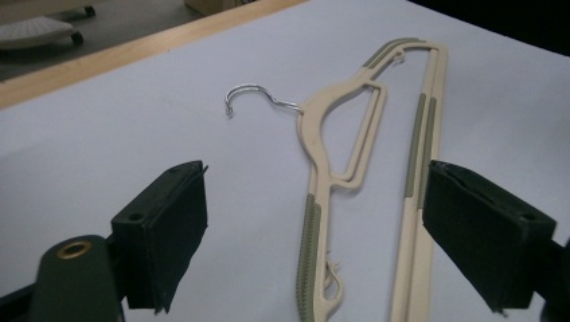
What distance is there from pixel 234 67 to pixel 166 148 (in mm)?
142

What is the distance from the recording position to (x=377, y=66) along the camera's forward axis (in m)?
0.356

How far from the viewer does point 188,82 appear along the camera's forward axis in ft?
1.082

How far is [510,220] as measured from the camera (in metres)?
0.065

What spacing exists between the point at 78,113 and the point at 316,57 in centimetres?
27.4

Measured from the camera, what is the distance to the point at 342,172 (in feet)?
0.818

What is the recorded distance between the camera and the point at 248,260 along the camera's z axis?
0.647ft

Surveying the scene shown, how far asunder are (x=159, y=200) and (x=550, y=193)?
0.302 meters

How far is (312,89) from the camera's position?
32.8 cm

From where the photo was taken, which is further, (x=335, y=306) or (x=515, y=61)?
(x=515, y=61)

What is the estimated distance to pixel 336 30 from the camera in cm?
42.2

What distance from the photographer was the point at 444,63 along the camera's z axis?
0.366 metres

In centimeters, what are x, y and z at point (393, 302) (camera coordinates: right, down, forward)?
(6.7, 8.8, 18.1)

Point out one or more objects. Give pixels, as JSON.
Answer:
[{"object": "hanger", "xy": [320, 168]}]

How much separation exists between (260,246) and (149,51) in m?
0.343

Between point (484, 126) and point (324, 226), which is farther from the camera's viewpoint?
point (484, 126)

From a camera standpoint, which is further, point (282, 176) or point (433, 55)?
point (433, 55)

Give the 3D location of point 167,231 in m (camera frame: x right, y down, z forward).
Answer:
(-0.029, 0.017, 0.071)
